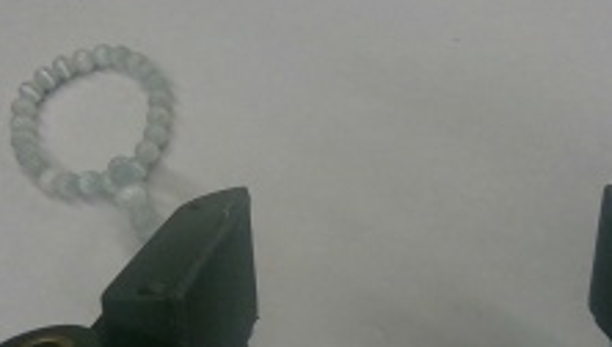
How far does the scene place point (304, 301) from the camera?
13.4 cm

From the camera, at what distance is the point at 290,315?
0.132 meters

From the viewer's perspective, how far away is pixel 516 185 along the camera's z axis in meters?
0.142

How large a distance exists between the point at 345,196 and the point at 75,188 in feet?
0.220

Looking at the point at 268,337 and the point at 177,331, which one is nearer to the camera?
the point at 177,331

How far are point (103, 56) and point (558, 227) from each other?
13.2cm

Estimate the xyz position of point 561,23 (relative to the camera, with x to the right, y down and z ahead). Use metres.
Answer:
(0.074, -0.043, 0.170)

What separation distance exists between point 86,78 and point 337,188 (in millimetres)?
82

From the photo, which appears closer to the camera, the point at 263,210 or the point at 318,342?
the point at 318,342

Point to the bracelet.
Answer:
(95,128)

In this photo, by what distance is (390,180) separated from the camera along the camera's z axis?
0.148 m

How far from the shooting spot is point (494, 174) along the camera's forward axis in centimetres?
14.4

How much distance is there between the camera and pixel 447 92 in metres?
0.161

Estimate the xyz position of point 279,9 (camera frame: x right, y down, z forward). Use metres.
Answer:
(-0.007, -0.049, 0.188)

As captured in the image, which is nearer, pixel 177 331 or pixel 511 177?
pixel 177 331

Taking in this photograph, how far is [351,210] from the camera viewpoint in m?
0.145

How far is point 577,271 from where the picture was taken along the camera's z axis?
12.7cm
